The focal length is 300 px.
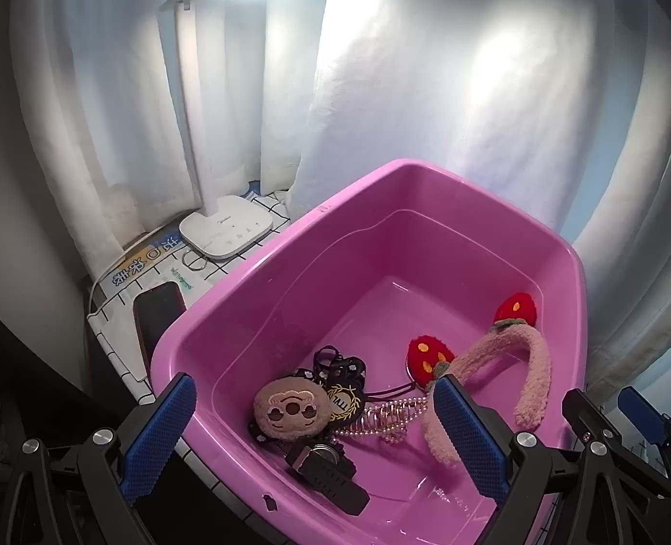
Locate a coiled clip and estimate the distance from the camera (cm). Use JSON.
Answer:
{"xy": [388, 415], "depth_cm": 26.6}

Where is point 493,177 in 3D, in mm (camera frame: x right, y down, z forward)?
(187, -115, 304)

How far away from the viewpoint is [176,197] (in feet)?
1.467

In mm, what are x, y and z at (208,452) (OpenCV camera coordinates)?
(-58, 83, 110)

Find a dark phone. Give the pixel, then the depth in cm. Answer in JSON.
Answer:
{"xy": [158, 312], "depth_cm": 36.3}

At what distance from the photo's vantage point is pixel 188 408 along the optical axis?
0.093 m

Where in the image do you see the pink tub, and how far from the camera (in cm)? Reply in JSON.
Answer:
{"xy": [238, 301], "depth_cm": 18.9}

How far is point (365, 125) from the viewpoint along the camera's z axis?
334 mm

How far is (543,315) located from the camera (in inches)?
10.59

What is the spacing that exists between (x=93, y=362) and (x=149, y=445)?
65.4 centimetres

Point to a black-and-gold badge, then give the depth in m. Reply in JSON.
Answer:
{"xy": [341, 402], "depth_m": 0.294}

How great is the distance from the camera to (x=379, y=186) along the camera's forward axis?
0.968 feet

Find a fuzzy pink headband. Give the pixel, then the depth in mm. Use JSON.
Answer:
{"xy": [533, 375], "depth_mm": 183}

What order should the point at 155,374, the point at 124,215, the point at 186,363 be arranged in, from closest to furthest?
1. the point at 155,374
2. the point at 186,363
3. the point at 124,215

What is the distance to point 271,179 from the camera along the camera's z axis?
0.543 meters

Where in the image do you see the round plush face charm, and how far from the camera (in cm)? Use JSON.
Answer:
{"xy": [291, 408], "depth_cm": 25.8}

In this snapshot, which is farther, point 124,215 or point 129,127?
point 124,215

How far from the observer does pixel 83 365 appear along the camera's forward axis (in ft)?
1.491

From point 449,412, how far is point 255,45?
1.864ft

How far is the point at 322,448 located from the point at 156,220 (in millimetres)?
463

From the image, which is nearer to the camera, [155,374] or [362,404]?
[155,374]

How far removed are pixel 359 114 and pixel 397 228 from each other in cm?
15.3

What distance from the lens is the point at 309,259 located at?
0.251m
